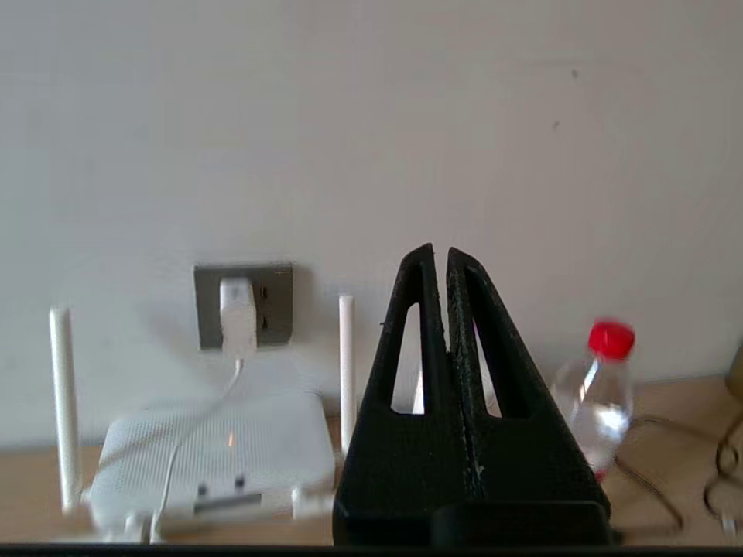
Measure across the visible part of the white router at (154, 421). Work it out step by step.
True span ≈ 24.1 cm
Endpoints: (57, 428), (322, 410)
Span in the image = √((322 - 57)² + (428 - 410)²) = 266 px
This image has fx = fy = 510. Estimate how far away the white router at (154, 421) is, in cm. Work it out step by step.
Depth = focal length × true span / span in the image = 510 × 24.1 / 266 = 46.2 cm
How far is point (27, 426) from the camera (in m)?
0.486
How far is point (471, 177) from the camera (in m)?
0.498
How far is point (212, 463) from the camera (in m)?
0.474
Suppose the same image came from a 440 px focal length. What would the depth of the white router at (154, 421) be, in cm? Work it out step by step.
Depth = focal length × true span / span in the image = 440 × 24.1 / 266 = 39.9 cm
